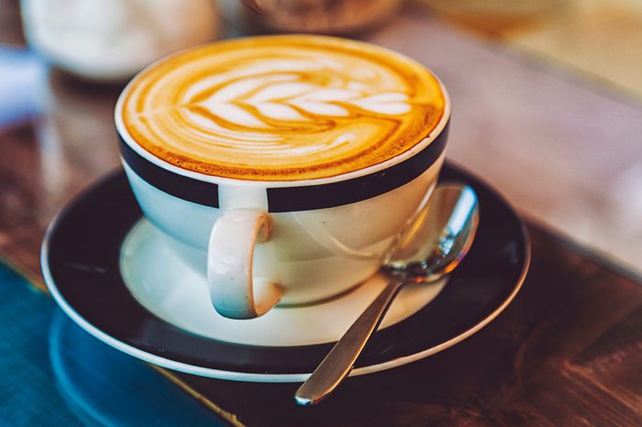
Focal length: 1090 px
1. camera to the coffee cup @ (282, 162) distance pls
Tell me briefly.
Roughly 33.5 centimeters from the viewpoint.
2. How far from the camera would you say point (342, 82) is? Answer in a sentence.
The camera is 39.0 centimeters from point (342, 82).
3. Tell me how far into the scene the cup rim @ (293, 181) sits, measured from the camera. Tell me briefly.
Roughly 32.3 centimeters.
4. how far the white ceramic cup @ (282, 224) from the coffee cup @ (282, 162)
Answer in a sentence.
That's roughly 1.9 centimeters.
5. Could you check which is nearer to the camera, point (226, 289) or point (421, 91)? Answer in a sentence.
It's point (226, 289).
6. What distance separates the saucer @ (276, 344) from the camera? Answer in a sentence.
The saucer @ (276, 344) sits about 34.2 centimeters away.
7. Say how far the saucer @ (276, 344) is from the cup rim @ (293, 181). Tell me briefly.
Roughly 5.4 centimeters.
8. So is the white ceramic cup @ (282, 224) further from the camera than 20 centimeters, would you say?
Yep
